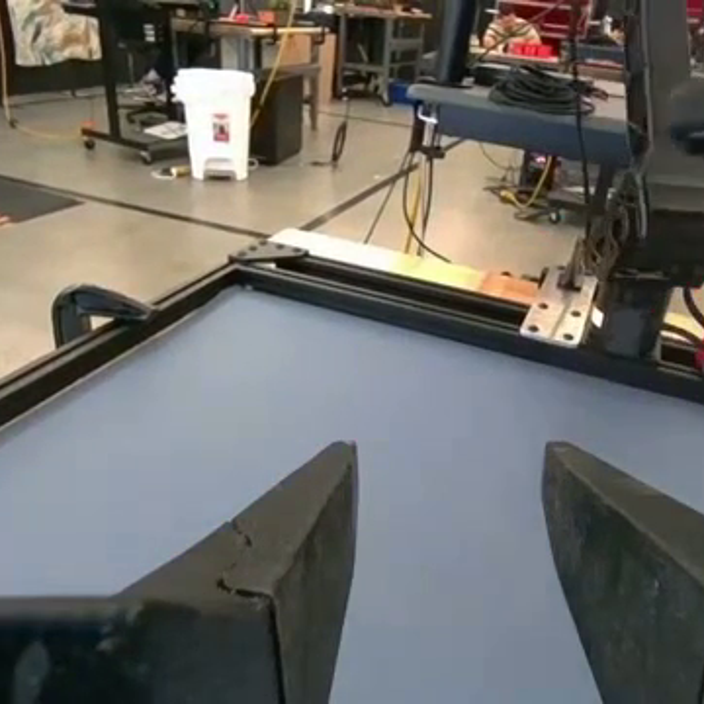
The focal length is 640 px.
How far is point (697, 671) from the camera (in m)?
0.061
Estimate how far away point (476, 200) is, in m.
3.897
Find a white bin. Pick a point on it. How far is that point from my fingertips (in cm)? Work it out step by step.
Where the fingertips would meet: at (453, 468), depth ≈ 11.0 cm
White bin: at (214, 90), depth ≈ 361.5 cm
Forward = object depth - fingertip depth = 361.5 - 11.0 = 350.5 cm
Right of the fingertips ≈ -104.7 cm
Down from the fingertips ≈ -154.8 cm
Total distance = √(forward² + right² + down²) = √(350.5² + (-104.7)² + (-154.8)²) = 397.2 cm
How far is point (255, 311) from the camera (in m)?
0.567
